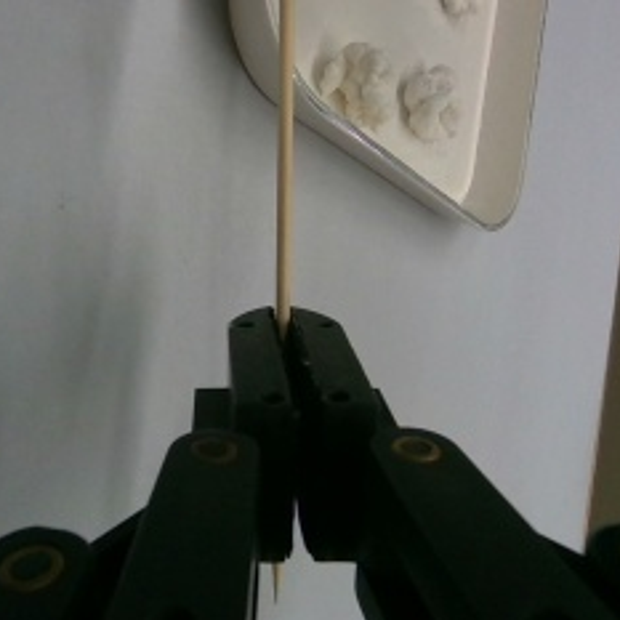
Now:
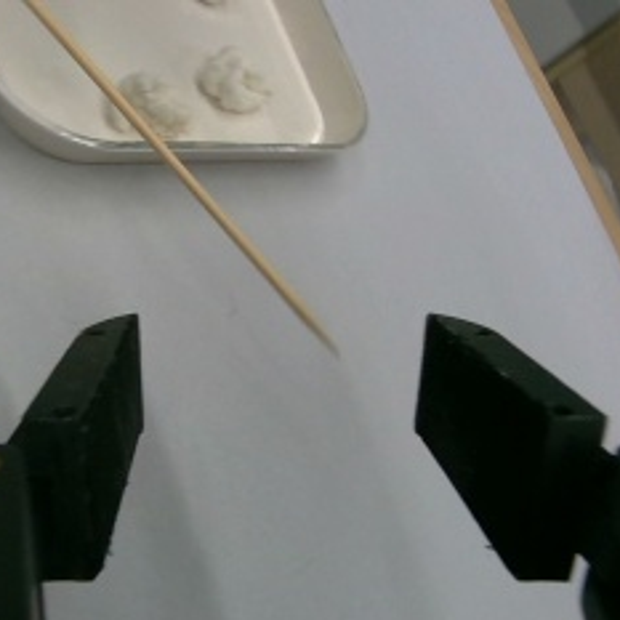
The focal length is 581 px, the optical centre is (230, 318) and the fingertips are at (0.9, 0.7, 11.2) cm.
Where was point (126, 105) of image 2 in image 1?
[345, 72]
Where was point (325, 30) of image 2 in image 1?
[524, 104]
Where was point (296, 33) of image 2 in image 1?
[497, 88]
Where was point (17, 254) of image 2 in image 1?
[171, 161]
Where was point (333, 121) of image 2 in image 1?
[479, 191]
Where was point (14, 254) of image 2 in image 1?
[169, 159]
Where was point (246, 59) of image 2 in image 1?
[455, 90]
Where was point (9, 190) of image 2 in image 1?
[197, 88]
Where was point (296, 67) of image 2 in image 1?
[477, 120]
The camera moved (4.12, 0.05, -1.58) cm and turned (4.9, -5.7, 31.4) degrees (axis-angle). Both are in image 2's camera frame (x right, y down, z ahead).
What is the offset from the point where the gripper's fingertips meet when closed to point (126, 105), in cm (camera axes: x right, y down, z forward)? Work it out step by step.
Same point in image 1: (345, 72)
Lens distortion: small
With the camera's turn undone = (345, 72) rotated by (-4.9, 5.7, -31.4) degrees = (268, 86)
Disparity in x = 268 - 126 = 142 px
Pixels from centre = 268 - 230 = 38 px
Depth = (focal length × move right - pixels from centre × move ahead) / disparity = (581 × 4.12 - 38 × (-1.58)) / 142 = (2393.72 - (-60.04)) / 142 = 2453.76 / 142 = 17.3 cm
Right of the camera = (x - centre x) × depth / focal length = (126 - 230) × 17.3 / 581 = -3.1 cm
Down from the camera = (y - centre y) × depth / focal length = (105 - 318) × 17.3 / 581 = -6.3 cm
Offset = (right, down, depth) - fingertips = (-3.1, -6.3, 17.3) - (0.9, 0.7, 11.2) = (-4.0, -7.0, 6.1) cm
Between the fingers? no
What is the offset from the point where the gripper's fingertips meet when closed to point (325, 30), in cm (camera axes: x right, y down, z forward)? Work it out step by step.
Same point in image 1: (524, 104)
Lens distortion: small
With the camera's turn undone = (524, 104) rotated by (-4.9, 5.7, -31.4) degrees = (438, 12)
Disparity in x = 438 - 325 = 113 px
Pixels from centre = 438 - 230 = 208 px
Depth = (focal length × move right - pixels from centre × move ahead) / disparity = (581 × 4.12 - 208 × (-1.58)) / 113 = (2393.72 - (-328.64)) / 113 = 2722.36 / 113 = 24.1 cm
Right of the camera ≈ 4.0 cm
Down from the camera ≈ -12.1 cm
Offset = (right, down, depth) - fingertips = (4.0, -12.1, 24.1) - (0.9, 0.7, 11.2) = (3.1, -12.8, 12.9) cm
Between the fingers? no
